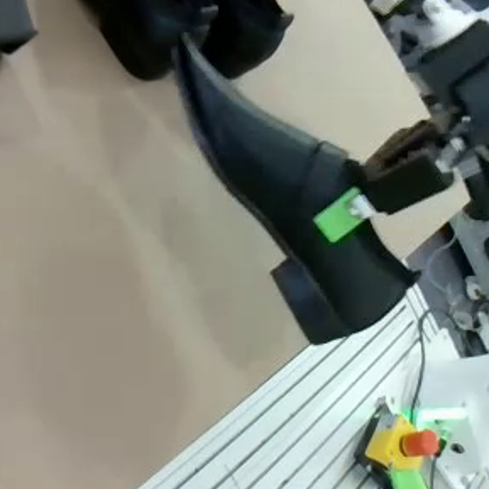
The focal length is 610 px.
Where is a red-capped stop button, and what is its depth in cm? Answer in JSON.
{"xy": [417, 444], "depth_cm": 79.0}
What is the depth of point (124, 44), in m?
0.543
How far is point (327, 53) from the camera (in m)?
0.794
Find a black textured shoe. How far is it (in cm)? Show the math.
Pixel: (285, 173)
Opposite edges: (243, 203), (340, 149)
Size in the image = √((340 - 243)² + (203 - 149)²) = 111 px
True size ≈ 8.4 cm
Depth = focal length · true size / size in the image = 610 · 8.4 / 111 = 46.2 cm
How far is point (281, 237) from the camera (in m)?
0.460
